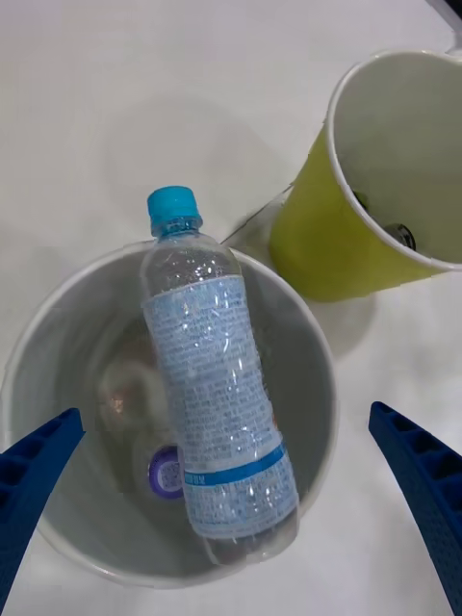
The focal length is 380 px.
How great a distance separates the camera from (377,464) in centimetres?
48.3

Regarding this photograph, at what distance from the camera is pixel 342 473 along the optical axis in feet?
1.55

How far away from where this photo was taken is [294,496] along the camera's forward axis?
0.21 m

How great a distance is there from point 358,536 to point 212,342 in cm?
40.2

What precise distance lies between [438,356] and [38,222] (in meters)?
0.56

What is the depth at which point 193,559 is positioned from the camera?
0.23m

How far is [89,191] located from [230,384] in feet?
1.27

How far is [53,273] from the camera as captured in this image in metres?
0.45

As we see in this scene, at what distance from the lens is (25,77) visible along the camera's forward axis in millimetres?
498

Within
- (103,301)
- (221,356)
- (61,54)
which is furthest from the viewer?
(61,54)

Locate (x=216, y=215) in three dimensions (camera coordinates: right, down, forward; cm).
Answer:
(-1.8, -12.8, 51.2)

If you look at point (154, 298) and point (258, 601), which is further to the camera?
point (258, 601)

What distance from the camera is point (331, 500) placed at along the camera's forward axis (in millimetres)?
461

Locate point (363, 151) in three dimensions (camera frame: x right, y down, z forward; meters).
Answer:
(0.152, -0.180, 0.426)

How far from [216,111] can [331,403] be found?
469 mm

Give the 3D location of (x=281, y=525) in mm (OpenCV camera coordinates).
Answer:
(27, 113, 197)

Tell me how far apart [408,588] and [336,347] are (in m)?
0.30

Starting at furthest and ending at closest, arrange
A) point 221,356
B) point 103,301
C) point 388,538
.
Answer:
1. point 388,538
2. point 103,301
3. point 221,356

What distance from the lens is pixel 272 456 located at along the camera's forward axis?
20.2cm

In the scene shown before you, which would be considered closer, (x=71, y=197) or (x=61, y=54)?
(x=71, y=197)

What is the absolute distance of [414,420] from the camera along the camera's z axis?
19.93 inches

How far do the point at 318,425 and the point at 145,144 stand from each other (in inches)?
17.07

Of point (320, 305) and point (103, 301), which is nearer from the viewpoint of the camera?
point (103, 301)
